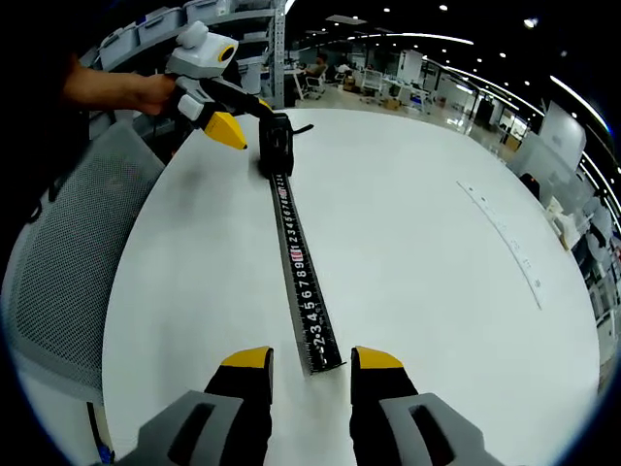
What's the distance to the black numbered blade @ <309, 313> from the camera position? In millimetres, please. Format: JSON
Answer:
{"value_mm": 155}
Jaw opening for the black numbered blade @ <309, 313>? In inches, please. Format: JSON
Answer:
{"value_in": 1.0}
